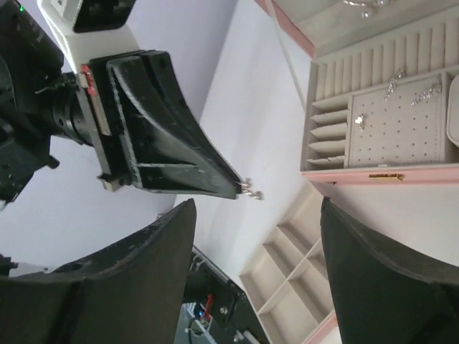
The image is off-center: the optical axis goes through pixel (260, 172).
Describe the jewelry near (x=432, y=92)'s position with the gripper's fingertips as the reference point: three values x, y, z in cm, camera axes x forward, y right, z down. (16.2, 17.5, -9.7)
